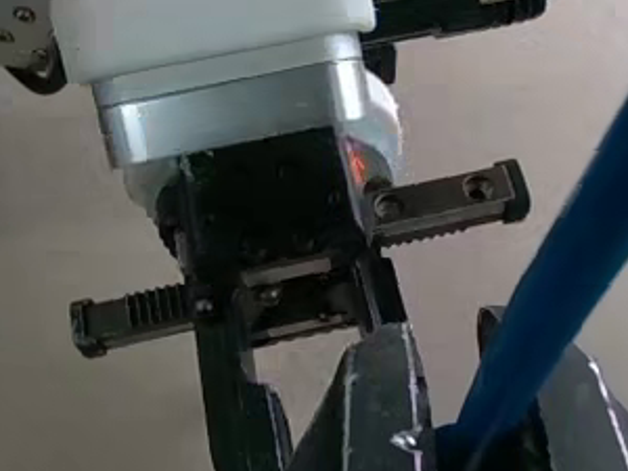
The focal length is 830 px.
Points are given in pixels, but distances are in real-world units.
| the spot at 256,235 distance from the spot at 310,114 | 2.6 centimetres |
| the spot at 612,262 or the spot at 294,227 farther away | The spot at 294,227 |
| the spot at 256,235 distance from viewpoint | 16.5 centimetres |
